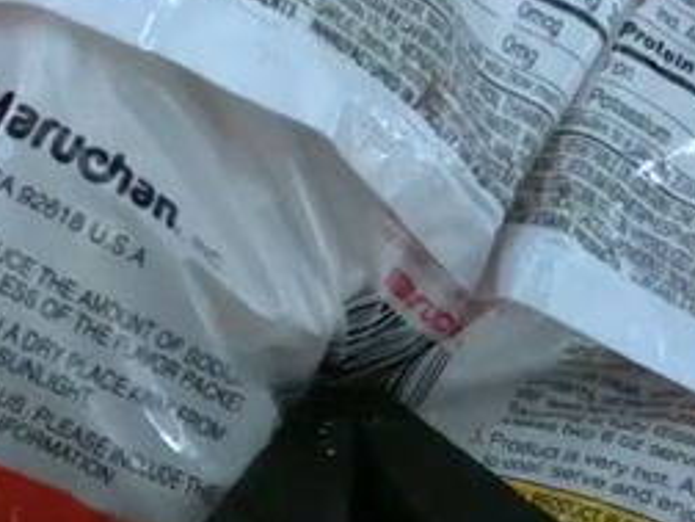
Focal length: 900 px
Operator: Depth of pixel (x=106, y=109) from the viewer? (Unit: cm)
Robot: 7.8 cm
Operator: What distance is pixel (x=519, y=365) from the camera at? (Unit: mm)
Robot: 98 mm
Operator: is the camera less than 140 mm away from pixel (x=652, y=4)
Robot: yes
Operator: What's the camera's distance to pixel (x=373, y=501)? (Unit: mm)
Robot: 85 mm
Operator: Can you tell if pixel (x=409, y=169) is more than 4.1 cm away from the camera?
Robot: yes
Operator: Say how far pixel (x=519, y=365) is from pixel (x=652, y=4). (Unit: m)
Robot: 0.044 m
